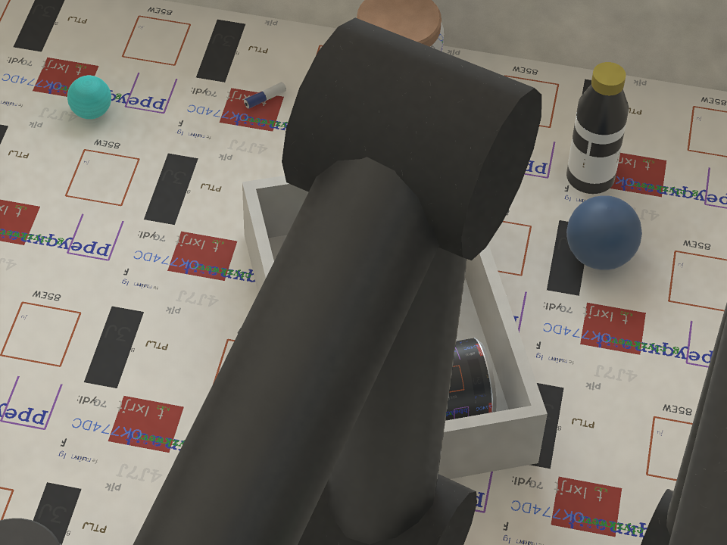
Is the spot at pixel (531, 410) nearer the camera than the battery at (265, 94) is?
yep
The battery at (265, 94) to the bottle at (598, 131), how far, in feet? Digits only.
1.1
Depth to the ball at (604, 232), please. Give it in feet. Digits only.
5.4
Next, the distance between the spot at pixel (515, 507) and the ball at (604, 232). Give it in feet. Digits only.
0.9
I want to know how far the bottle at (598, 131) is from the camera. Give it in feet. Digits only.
5.6
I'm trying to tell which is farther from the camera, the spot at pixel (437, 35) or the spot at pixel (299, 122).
spot at pixel (437, 35)
